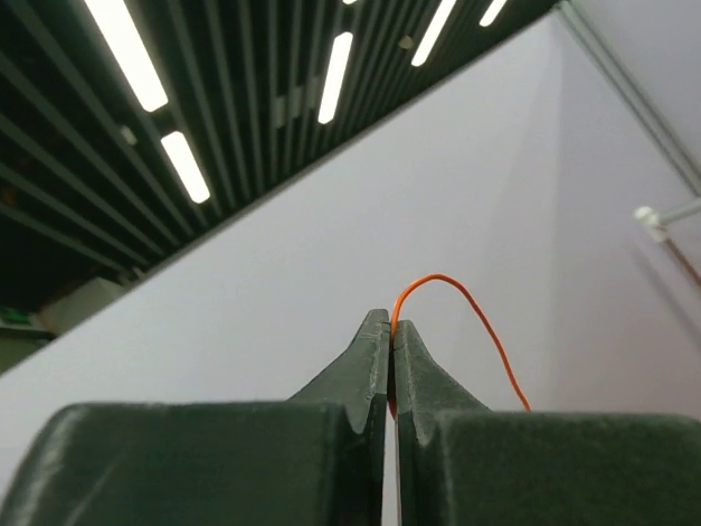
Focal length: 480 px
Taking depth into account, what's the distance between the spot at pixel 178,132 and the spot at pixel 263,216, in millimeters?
Approx. 2212 millimeters.
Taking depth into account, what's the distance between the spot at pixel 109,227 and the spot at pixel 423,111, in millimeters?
Approx. 2916 millimeters.
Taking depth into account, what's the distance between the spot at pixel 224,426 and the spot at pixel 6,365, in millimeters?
Approx. 3407 millimeters.
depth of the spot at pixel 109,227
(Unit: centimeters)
Approx. 320.2 centimeters.
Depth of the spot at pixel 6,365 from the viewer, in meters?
Approx. 2.820 meters.
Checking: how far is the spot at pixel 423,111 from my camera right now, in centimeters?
Approx. 79.5 centimeters.
